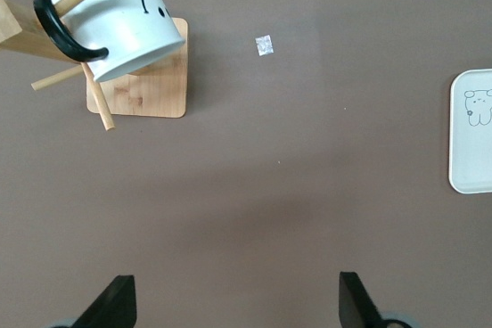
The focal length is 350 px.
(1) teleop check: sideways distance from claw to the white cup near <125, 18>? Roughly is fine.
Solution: 0.10 m left or so.
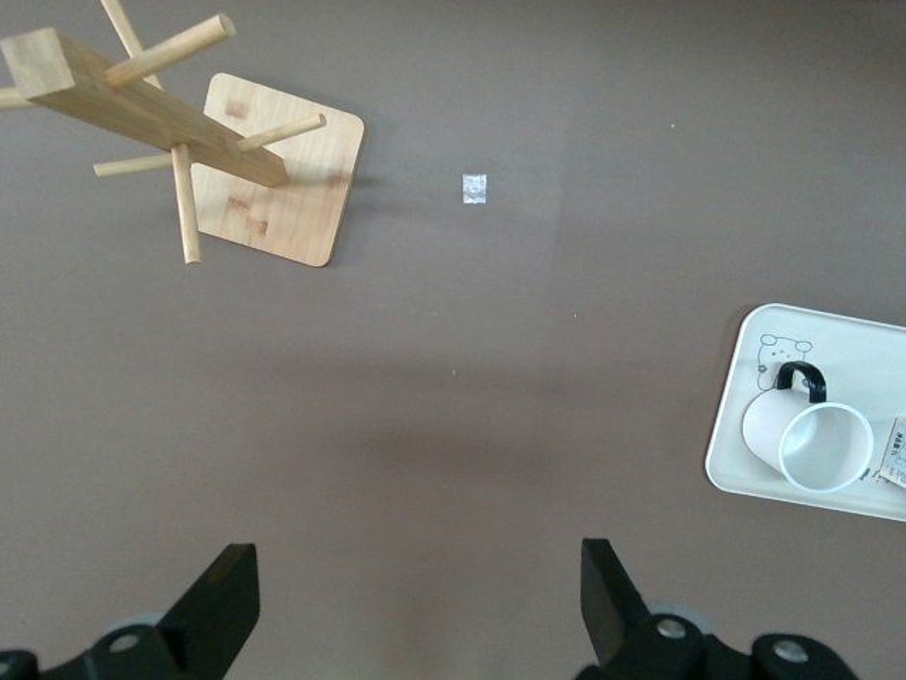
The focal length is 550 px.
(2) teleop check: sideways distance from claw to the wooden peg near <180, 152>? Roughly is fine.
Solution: 0.17 m left or so.
